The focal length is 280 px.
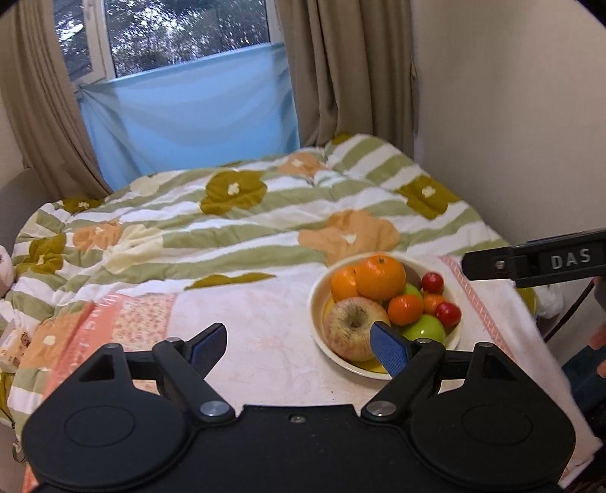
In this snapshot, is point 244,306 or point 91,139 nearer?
point 244,306

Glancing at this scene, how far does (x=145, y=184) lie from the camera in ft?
3.775

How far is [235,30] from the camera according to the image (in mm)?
1034

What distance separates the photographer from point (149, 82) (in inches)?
42.91

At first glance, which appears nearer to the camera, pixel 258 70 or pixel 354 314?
pixel 354 314

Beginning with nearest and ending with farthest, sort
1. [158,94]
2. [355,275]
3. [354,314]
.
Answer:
1. [354,314]
2. [355,275]
3. [158,94]

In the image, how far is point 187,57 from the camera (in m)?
1.070

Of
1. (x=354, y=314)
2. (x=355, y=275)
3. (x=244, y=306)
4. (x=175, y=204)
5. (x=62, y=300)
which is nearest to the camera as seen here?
(x=354, y=314)

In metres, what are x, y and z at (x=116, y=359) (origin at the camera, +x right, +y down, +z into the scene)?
(-0.063, 0.033, 0.079)

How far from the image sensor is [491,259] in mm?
142

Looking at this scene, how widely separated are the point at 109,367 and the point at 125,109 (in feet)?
5.268

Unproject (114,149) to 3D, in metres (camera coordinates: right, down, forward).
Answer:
(-1.031, -0.641, 1.250)

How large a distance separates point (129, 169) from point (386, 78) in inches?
57.73

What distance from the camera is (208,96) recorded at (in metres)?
1.217

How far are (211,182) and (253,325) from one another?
0.816 meters

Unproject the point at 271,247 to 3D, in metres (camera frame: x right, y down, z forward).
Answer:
(-0.071, -0.045, 0.767)

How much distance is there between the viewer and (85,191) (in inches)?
47.88

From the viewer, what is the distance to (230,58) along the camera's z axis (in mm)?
1114

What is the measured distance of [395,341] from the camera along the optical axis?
4.49 inches

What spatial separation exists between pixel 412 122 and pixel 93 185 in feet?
5.771

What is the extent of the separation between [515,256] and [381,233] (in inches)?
25.87

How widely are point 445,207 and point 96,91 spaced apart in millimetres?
1743

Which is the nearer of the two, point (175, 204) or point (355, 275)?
point (355, 275)
